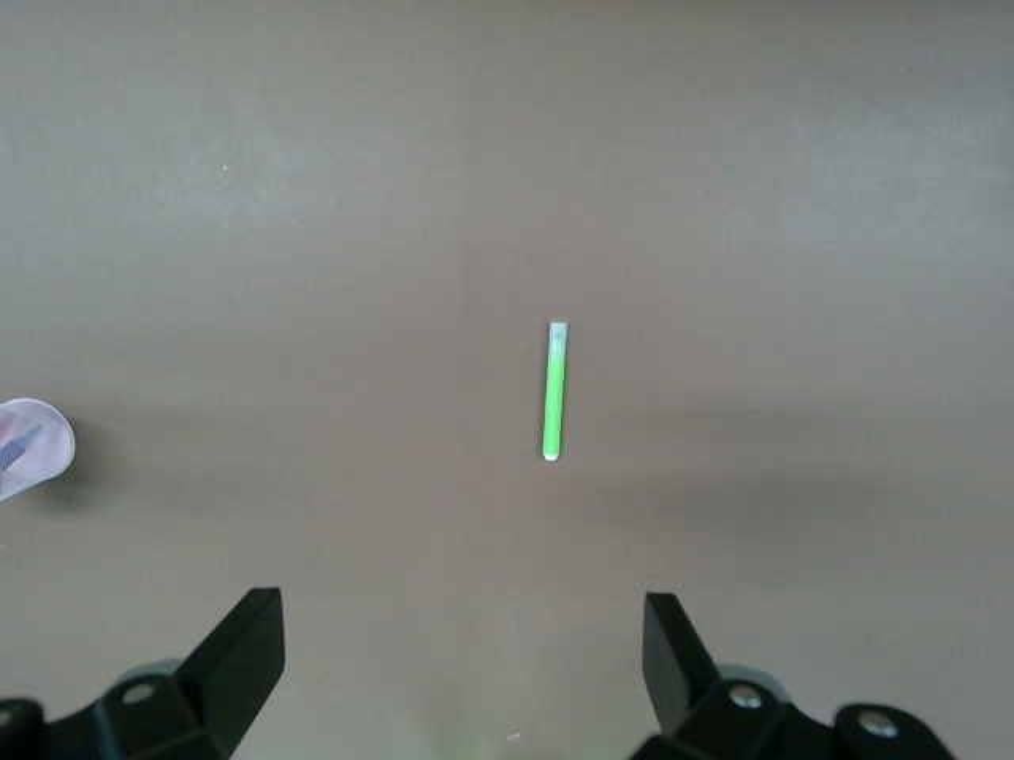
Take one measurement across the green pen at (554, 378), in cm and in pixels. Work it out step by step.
True size: about 13.3 cm
Opposite edges: (550, 460), (558, 322)
Apparent size = sqrt((558 - 550)^2 + (460 - 322)^2) = 138 px
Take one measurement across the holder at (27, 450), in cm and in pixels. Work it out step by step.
True size: about 8.0 cm
Opposite edges: (38, 399), (38, 483)
Apparent size = 483 - 399 = 84 px
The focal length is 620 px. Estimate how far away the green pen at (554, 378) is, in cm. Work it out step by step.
Depth = focal length * true size / apparent size = 620 * 13.3 / 138 = 59.8 cm
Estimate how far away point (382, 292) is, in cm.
56.9
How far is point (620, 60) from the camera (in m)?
0.532
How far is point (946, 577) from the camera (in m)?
0.627
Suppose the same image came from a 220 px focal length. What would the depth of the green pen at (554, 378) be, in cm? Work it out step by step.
Depth = focal length * true size / apparent size = 220 * 13.3 / 138 = 21.2 cm
